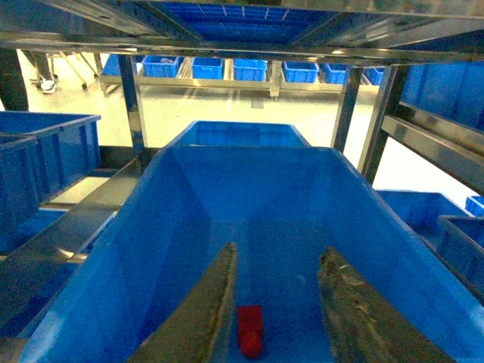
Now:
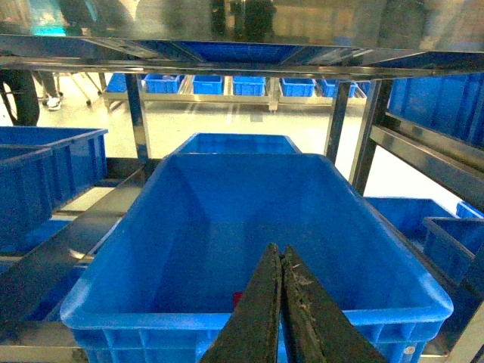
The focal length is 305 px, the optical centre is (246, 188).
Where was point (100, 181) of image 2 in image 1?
[94, 171]
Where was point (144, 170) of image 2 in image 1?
[140, 160]
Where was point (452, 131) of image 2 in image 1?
[475, 123]
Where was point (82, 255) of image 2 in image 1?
[72, 254]
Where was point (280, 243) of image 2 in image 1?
[287, 244]
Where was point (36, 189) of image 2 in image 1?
[20, 182]
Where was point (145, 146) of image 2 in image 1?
[141, 133]
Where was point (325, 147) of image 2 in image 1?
[333, 138]
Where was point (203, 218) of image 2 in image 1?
[203, 216]
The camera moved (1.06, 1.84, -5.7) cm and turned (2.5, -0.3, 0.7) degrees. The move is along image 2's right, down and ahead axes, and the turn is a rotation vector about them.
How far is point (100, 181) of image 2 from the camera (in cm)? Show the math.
Match in image 1: (94, 171)
Lens distortion: small
With the camera's turn undone = (94, 171) rotated by (-2.5, 0.3, -0.7) degrees = (96, 186)
Disparity in y = 186 - 181 = 5 px, too small to triangulate
Depth ≈ 99.9 cm
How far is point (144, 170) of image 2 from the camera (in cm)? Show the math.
Match in image 1: (140, 160)
Lens distortion: small
With the camera's turn undone = (140, 160) rotated by (-2.5, 0.3, -0.7) degrees = (142, 175)
Disparity in y = 175 - 170 = 5 px, too small to triangulate
Depth ≈ 105.4 cm
